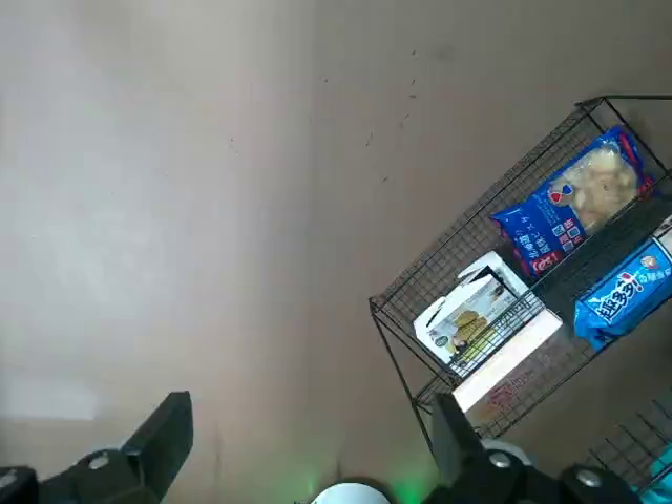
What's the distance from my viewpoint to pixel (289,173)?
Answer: Close to 0.58 m.
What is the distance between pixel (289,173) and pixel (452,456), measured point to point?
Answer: I'd say 0.51 m.
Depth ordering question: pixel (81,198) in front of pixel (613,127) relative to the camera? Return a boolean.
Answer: False
